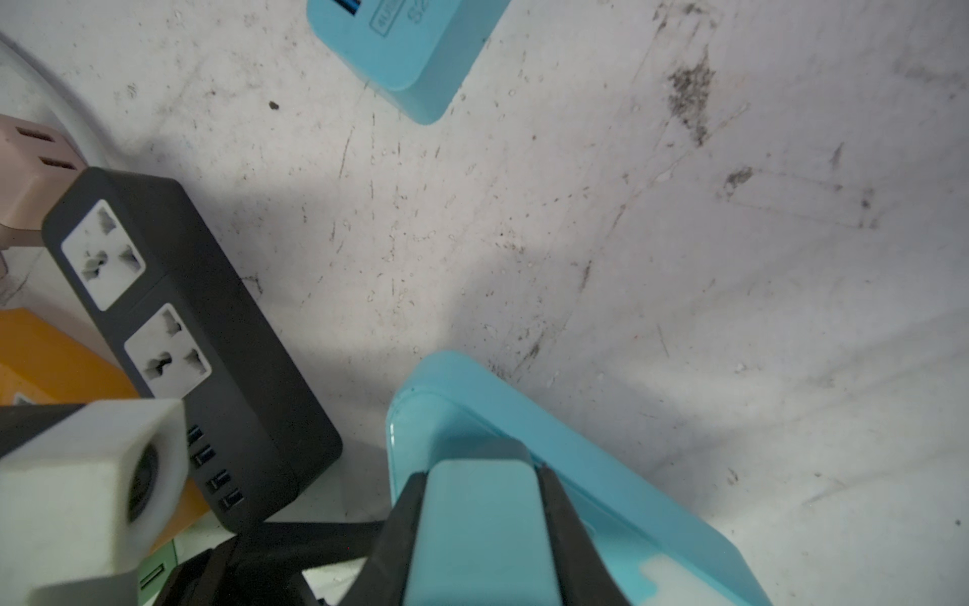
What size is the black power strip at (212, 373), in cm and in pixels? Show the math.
Real span ≈ 15.6 cm
Opposite edges: (85, 171), (292, 500)
Apparent span = √((292 - 85)² + (500 - 171)²) = 389 px
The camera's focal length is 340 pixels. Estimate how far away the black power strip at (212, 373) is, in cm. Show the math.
Depth = focal length · real span / apparent span = 340 · 15.6 / 389 = 13.6 cm
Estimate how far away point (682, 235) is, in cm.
13.4
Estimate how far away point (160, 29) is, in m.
0.164
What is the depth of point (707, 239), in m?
0.133
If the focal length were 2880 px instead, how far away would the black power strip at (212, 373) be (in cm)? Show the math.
Depth = focal length · real span / apparent span = 2880 · 15.6 / 389 = 115.5 cm
